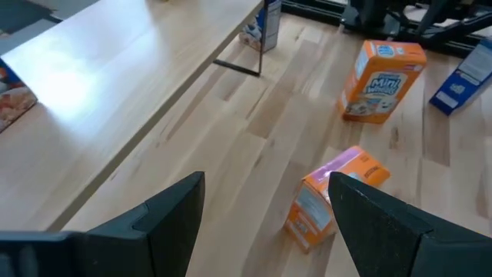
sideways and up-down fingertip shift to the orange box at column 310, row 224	51 mm to the right; 104 mm down
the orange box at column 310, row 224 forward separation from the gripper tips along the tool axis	104 mm
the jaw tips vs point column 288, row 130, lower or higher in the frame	lower
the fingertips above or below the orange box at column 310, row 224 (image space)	above
